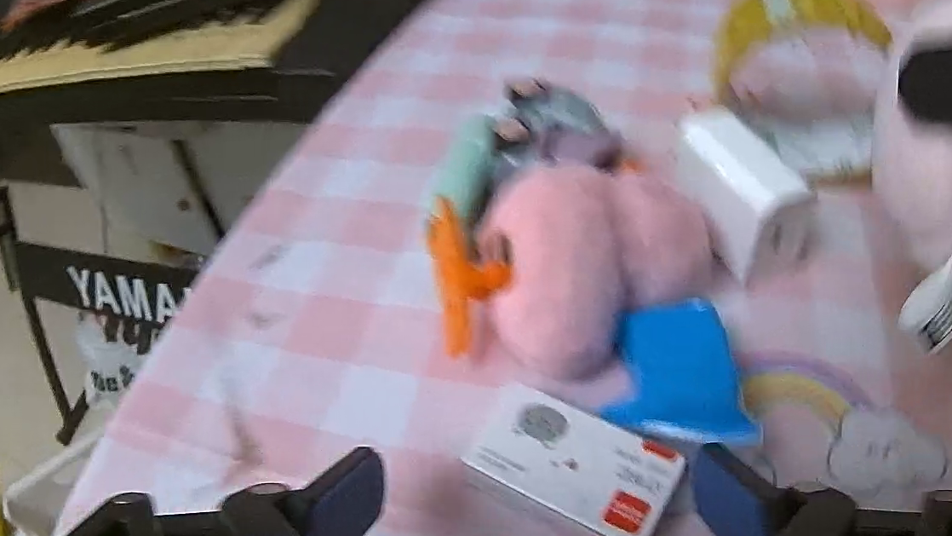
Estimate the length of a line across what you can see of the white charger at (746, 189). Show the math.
True size ≈ 6.7 cm
Opposite edges: (699, 110), (793, 266)
Apparent size = √((793 - 699)² + (266 - 110)²) = 182 px
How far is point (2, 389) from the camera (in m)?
1.071
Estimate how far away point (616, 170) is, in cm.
23.5
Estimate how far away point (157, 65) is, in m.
0.343
